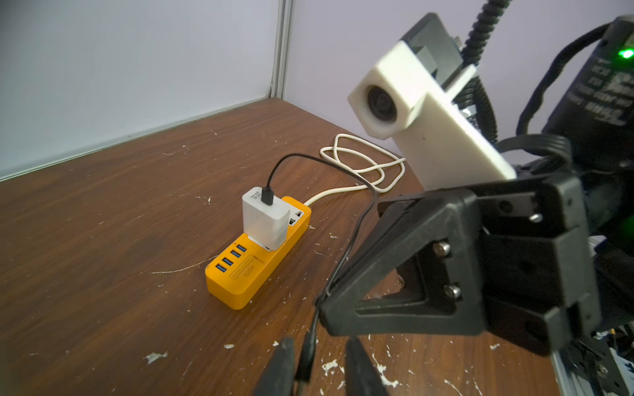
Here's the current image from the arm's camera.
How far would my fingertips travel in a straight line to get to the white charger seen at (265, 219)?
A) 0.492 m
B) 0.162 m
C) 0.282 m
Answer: B)
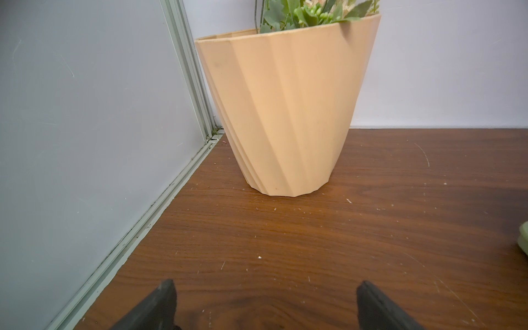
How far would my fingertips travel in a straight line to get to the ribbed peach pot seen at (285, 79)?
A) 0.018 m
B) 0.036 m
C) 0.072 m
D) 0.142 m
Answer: D)
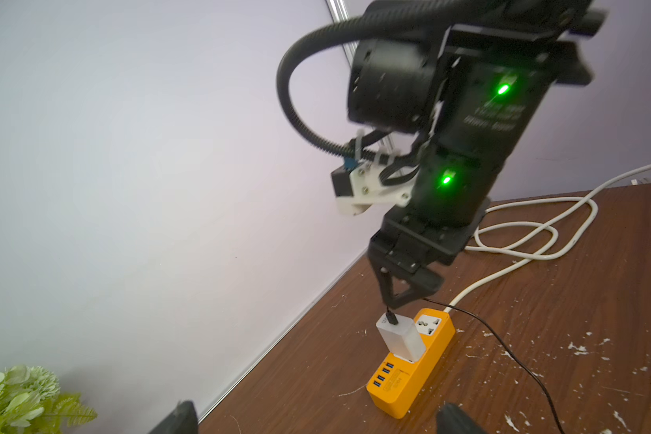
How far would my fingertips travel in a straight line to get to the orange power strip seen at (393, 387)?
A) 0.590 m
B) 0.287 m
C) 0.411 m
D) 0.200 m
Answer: B)
